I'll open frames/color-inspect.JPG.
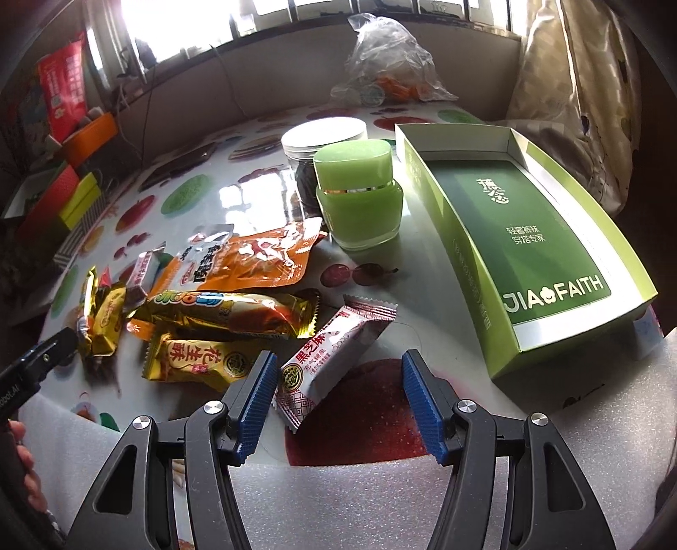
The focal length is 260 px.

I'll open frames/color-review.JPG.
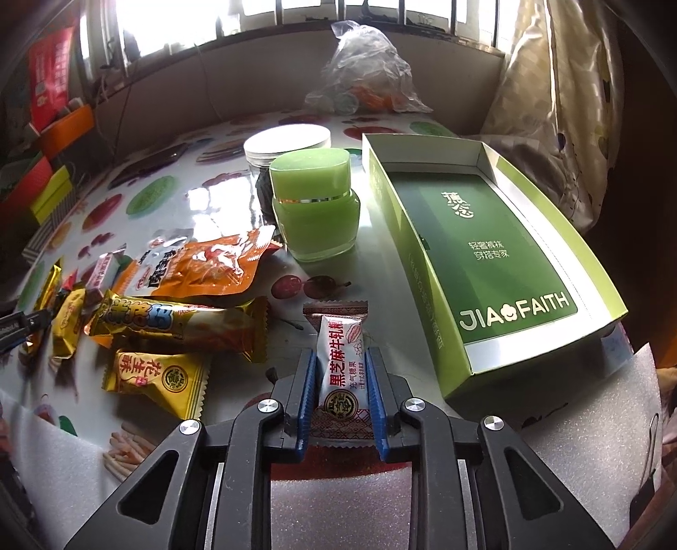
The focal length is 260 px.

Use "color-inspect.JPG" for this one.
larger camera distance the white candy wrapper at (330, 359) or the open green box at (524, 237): the open green box
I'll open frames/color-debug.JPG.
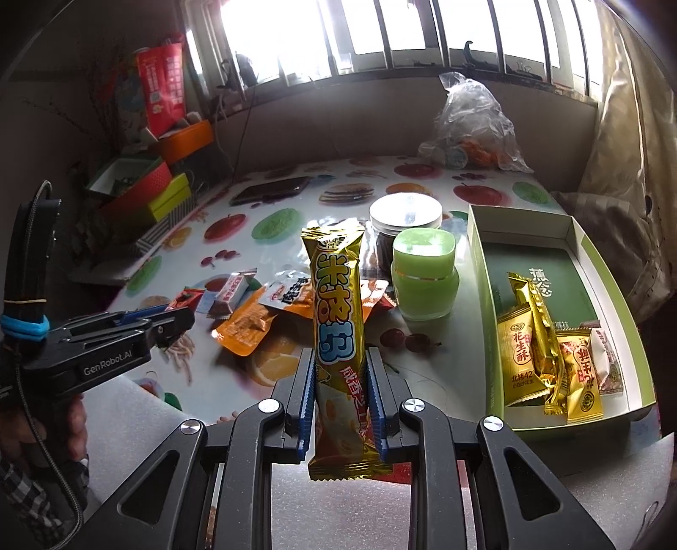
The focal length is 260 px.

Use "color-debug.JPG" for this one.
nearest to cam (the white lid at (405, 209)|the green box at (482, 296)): the green box
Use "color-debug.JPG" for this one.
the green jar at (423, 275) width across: 0.051 metres
